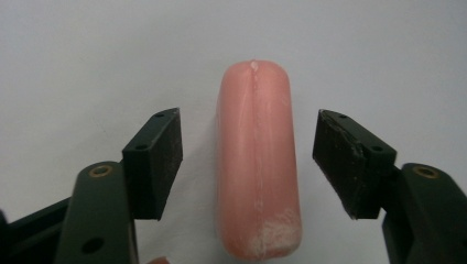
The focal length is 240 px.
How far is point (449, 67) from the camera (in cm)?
17.4
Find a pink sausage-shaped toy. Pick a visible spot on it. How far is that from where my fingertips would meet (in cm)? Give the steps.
Where the fingertips would meet: at (244, 121), depth ≈ 10.8 cm
Pink sausage-shaped toy: at (258, 210), depth ≈ 8.0 cm
Ahead = object depth - fingertip depth = 8.0 - 10.8 = -2.8 cm
Right of the fingertips ≈ 0.4 cm
Down from the fingertips ≈ 3.1 cm
Distance = sqrt(ahead^2 + right^2 + down^2) = sqrt((-2.8)^2 + 0.4^2 + 3.1^2) = 4.2 cm
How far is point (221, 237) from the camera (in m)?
0.084
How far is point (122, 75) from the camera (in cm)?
14.4
